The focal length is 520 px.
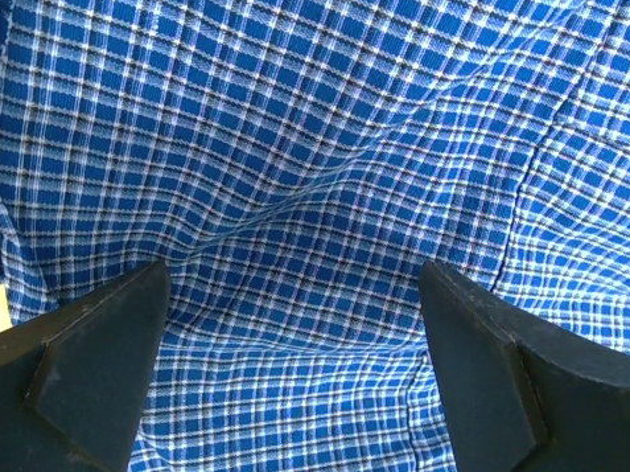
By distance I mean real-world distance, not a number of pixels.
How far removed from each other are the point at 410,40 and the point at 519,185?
5.7 cm

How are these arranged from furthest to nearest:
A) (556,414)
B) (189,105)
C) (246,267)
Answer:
1. (246,267)
2. (189,105)
3. (556,414)

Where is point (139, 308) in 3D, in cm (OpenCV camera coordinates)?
(-4.2, 1.7, 12.4)

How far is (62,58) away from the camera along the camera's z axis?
0.364 feet

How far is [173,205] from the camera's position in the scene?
0.135 meters

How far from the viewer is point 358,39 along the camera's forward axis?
12.0 centimetres

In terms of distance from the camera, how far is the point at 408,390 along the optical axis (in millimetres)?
178

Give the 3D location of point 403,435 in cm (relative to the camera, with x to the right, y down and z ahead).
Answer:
(3.0, 6.7, 17.7)

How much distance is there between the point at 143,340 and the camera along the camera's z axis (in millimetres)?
128

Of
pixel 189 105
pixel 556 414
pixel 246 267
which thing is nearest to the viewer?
pixel 556 414

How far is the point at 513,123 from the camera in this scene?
0.143m

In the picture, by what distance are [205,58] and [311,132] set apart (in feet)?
0.102

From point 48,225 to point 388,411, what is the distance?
12.1cm

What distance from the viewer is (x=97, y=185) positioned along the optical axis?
0.413 ft

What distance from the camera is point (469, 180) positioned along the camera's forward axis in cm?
14.9

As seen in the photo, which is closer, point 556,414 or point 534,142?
point 556,414

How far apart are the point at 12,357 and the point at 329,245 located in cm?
8.9

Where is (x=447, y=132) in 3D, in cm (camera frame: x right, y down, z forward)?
(3.6, -2.8, 14.1)

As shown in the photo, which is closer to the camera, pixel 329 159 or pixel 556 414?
pixel 556 414

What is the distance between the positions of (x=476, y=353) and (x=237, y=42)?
0.084 meters

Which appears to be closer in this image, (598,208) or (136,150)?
(136,150)

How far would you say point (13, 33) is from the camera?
4.19 inches

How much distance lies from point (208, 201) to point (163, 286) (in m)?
0.028
